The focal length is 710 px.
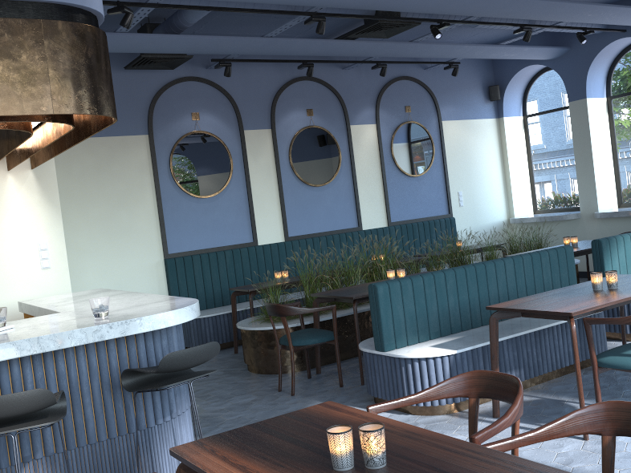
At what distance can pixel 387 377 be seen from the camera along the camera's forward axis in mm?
5213

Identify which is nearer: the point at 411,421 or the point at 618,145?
the point at 411,421

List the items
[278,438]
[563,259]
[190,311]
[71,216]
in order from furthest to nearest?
[71,216] > [563,259] > [190,311] > [278,438]

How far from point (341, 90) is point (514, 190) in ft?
12.0

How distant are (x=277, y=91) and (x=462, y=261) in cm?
339

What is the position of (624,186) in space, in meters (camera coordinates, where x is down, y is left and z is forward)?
(-0.75, -4.64, 10.66)

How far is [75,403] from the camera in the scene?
144 inches

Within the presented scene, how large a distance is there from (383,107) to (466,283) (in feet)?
18.1

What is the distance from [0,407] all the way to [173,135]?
20.7ft

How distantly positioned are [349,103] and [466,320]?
5.42 meters

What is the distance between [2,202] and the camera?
247 inches

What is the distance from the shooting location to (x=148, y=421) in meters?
3.88

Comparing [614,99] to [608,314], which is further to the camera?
[614,99]

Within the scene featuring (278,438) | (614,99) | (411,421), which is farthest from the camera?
(614,99)

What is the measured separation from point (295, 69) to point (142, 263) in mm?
3429

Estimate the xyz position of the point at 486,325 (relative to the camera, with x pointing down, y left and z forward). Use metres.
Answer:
(0.71, -1.36, 5.69)

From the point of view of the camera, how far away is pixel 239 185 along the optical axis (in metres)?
9.30

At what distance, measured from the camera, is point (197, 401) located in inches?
244

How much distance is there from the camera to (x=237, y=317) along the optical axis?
338 inches

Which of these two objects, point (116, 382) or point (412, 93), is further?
point (412, 93)

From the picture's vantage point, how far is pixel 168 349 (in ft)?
13.2

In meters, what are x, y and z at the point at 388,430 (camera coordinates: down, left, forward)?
(0.67, -0.25, 2.45)

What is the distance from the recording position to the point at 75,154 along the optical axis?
8.19m
